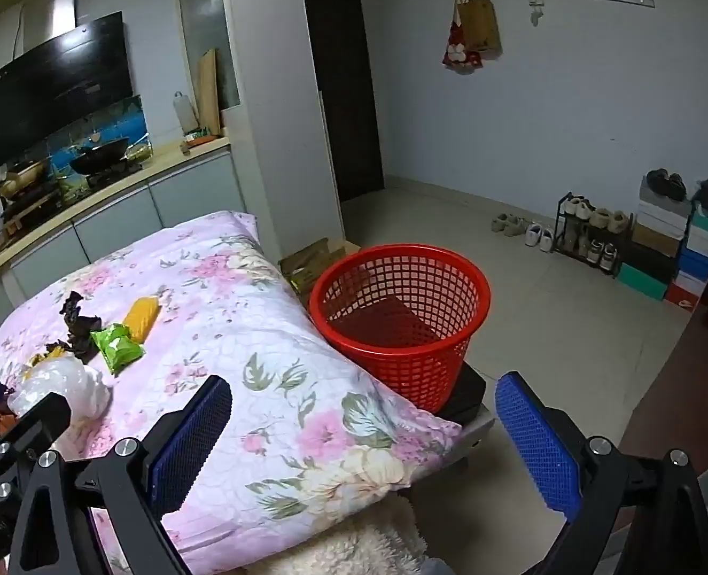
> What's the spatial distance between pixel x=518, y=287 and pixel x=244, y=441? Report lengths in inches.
56.4 inches
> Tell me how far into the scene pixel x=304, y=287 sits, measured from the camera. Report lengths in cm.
127.3 centimetres
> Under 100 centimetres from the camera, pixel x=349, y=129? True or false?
False
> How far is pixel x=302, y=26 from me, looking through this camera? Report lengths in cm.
94.8 centimetres
